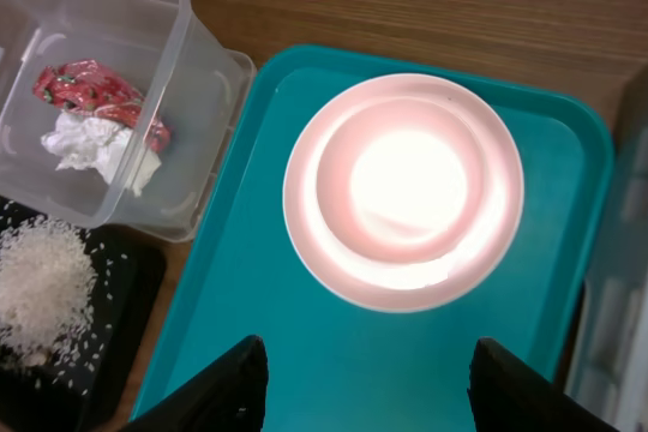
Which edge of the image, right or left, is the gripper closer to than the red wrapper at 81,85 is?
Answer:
Right.
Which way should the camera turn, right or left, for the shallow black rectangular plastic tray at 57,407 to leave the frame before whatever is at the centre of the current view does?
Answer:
Right.
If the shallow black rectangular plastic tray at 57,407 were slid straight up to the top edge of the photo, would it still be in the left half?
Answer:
Yes.
